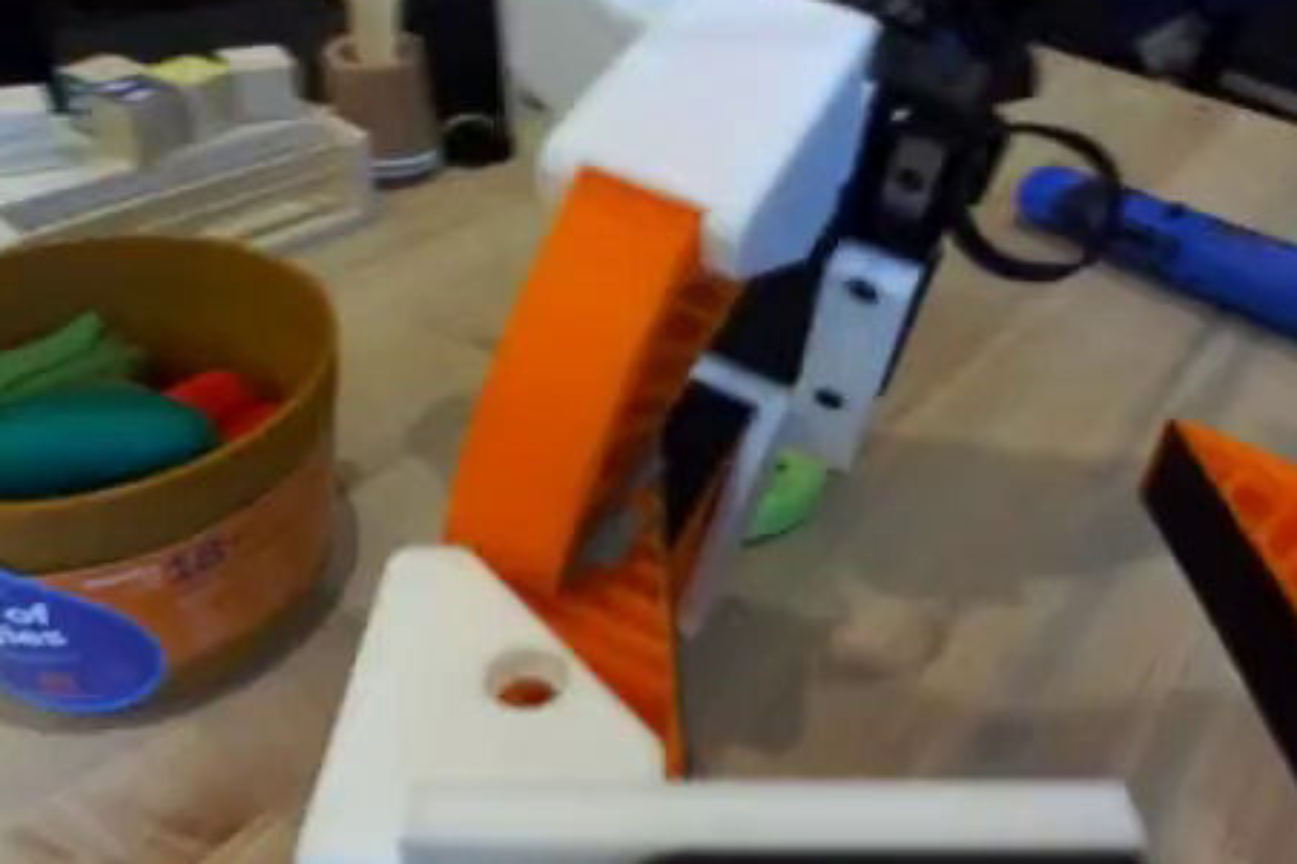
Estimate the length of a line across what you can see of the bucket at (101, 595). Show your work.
True size ≈ 15.2 cm
Edge pixels: (71, 242), (71, 710)
Size in the image = 710 - 242 = 468 px
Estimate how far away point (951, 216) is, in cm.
21.4
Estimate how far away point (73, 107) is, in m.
0.494
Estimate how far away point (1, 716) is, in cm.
31.4
